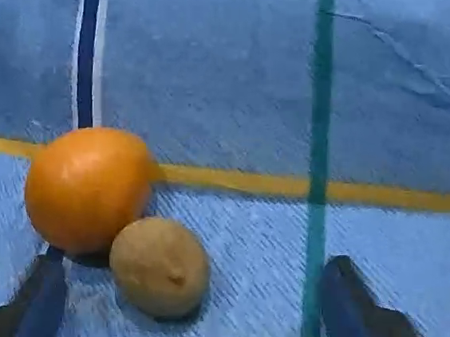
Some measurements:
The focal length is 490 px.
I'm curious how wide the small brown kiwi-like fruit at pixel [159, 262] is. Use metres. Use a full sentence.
In reality, the small brown kiwi-like fruit at pixel [159, 262] is 0.027 meters wide.
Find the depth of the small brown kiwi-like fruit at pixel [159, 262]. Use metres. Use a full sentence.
From the lens, the small brown kiwi-like fruit at pixel [159, 262] is about 0.119 meters away.
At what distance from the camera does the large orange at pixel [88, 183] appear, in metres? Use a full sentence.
The z-distance from the camera to the large orange at pixel [88, 183] is 0.128 meters.
